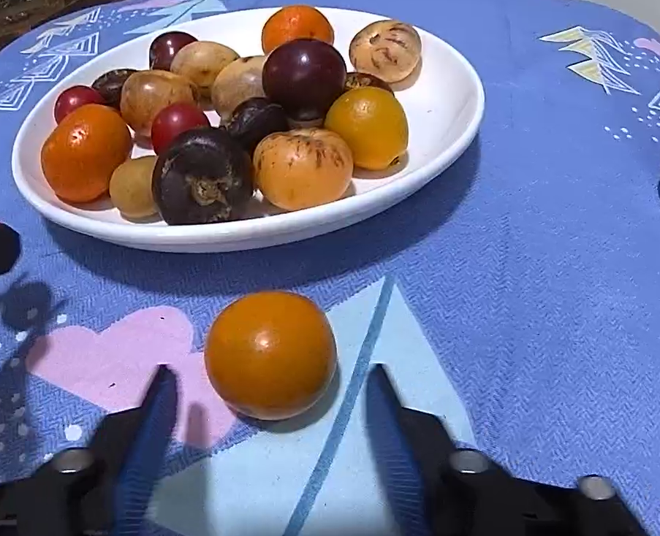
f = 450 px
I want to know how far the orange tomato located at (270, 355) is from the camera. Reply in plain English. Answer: 11.7 centimeters from the camera.
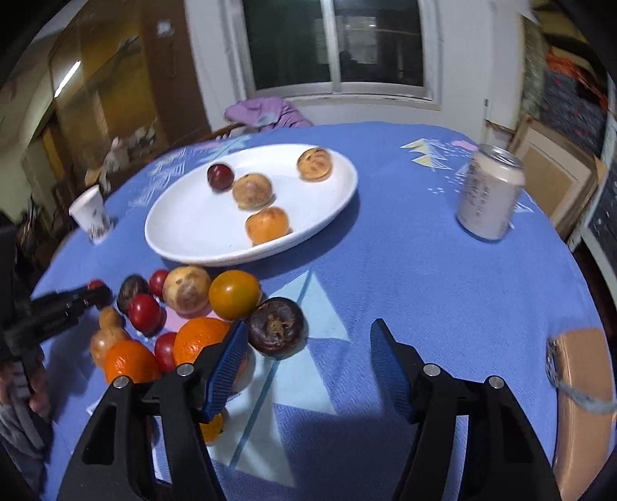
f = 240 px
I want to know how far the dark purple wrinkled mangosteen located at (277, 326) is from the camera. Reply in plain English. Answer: 14.6 centimeters from the camera.
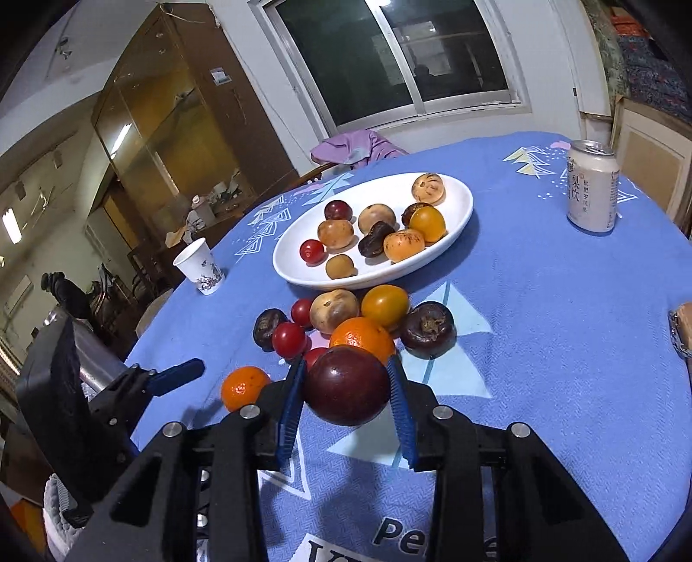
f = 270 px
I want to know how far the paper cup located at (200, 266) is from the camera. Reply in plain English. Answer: 39.8 centimeters from the camera.
